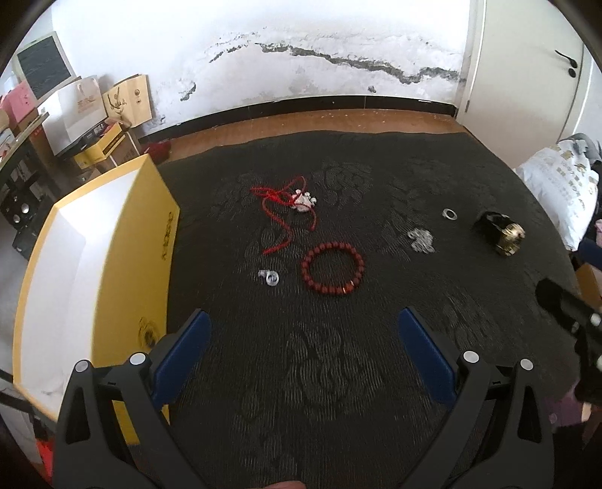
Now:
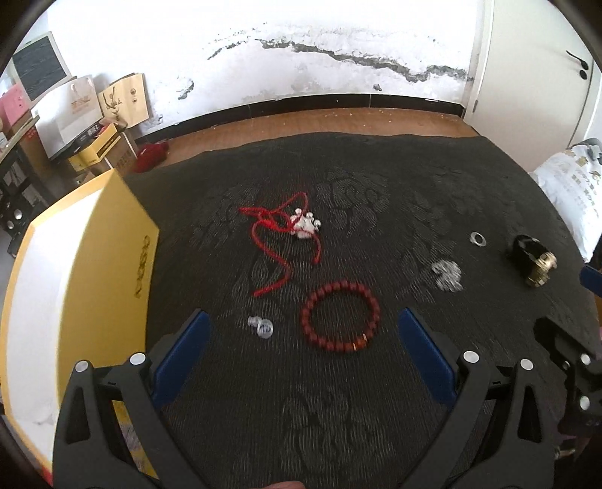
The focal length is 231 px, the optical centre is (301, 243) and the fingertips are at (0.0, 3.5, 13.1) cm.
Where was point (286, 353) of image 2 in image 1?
[289, 297]
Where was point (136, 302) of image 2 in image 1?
[162, 263]
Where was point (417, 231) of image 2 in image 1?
[395, 207]
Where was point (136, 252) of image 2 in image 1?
[162, 224]
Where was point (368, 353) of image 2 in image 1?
[356, 296]
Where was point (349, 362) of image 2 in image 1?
[340, 302]
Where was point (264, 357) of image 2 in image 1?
[271, 300]
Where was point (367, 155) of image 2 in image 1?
[354, 148]
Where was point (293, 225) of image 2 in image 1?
[294, 201]
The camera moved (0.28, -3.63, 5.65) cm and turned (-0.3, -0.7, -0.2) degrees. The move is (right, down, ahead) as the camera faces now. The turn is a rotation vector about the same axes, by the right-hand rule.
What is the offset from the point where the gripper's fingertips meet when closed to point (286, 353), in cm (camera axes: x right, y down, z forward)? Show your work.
In image 1: (289, 297)
Lens distortion: too large to triangulate
Depth by eye ≈ 17.2 cm
Right of the camera ≈ -1.2 cm
Down from the camera ≈ 9.0 cm
From the fingertips = (right, down, depth) - fingertips = (-1.2, 9.0, 17.2) - (0.0, 3.5, 13.1) = (-1.2, 5.5, 4.1) cm
If I closed now, would that point be between the fingertips? no
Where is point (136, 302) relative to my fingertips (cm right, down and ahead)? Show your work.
In image 1: (162, 263)
Lens distortion: too large to triangulate
Depth by eye ≈ 17.9 cm
Right of the camera ≈ -16.2 cm
Down from the camera ≈ 5.8 cm
From the fingertips = (right, down, depth) - fingertips = (-16.2, 5.8, 17.9) - (0.0, 3.5, 13.1) = (-16.2, 2.3, 4.8) cm
If I closed now, would that point be between the fingertips? no
